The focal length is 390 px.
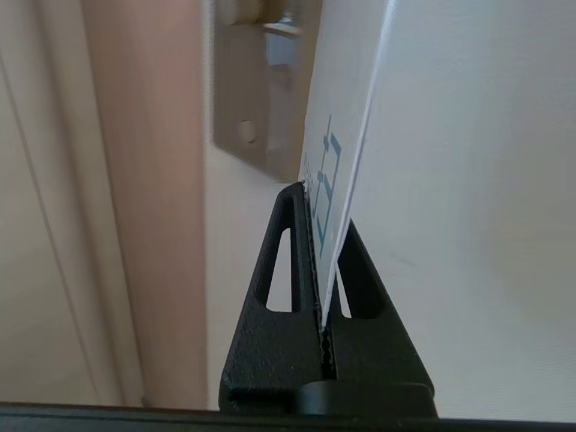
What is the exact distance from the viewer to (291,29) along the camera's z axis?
0.182 m

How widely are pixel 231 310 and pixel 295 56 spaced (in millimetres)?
246

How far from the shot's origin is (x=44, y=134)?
14.49 inches

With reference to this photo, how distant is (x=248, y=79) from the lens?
215mm

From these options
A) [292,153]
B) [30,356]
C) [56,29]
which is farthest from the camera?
[30,356]

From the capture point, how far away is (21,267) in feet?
1.388

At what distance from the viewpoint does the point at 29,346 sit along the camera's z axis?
48.8cm

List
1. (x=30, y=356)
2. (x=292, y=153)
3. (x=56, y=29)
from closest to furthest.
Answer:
(x=292, y=153) → (x=56, y=29) → (x=30, y=356)

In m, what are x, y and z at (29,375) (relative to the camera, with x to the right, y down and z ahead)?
(-0.359, 0.221, 0.515)

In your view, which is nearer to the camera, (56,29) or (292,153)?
(292,153)

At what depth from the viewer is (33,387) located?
0.534 meters

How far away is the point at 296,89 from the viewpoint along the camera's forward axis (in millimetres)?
193

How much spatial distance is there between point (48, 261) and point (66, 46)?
24.5 centimetres

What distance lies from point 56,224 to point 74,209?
0.96 inches

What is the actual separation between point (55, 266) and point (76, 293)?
0.062 m

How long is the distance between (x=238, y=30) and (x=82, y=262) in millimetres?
398

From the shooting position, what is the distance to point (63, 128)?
0.384 metres

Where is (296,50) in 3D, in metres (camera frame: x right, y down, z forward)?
(0.004, -0.079, 0.185)

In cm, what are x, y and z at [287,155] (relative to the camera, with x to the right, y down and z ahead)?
(-0.1, -3.4, 21.6)

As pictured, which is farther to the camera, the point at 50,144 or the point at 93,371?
the point at 93,371

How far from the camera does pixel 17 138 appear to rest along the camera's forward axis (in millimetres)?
351

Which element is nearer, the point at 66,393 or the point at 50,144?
the point at 50,144
